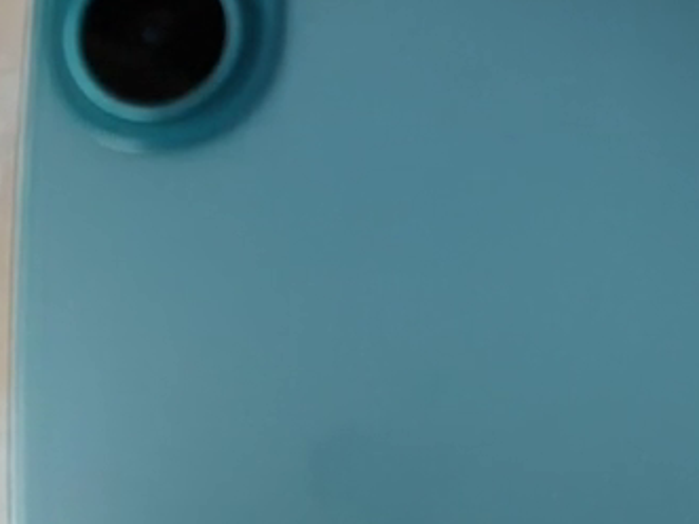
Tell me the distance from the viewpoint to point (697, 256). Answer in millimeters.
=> 94 millimeters
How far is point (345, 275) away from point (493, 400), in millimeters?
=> 17 millimeters
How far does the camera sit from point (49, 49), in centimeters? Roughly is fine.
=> 10 centimeters
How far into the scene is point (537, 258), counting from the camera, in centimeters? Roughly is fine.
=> 9 centimeters
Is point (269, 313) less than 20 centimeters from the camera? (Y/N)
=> Y
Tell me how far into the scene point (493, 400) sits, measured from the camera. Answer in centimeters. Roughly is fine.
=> 9 centimeters
